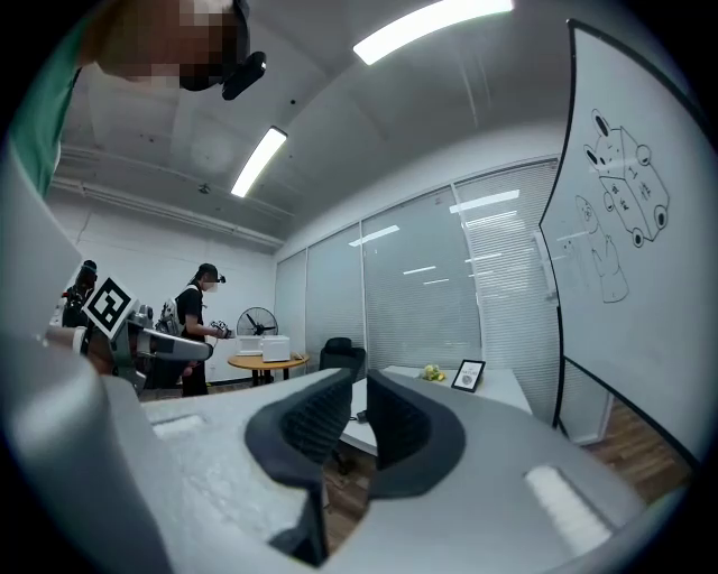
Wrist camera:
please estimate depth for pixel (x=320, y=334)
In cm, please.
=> Approx. 219.6 centimeters
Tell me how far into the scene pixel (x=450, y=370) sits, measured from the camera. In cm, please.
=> Approx. 116.5 centimeters
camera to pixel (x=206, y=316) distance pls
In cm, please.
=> Approx. 232.5 centimeters
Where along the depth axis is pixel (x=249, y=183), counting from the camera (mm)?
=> Approx. 1757 millimeters
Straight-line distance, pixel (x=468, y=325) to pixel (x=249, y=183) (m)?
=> Approx. 2.853 meters
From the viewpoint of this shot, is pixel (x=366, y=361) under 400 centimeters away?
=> Yes
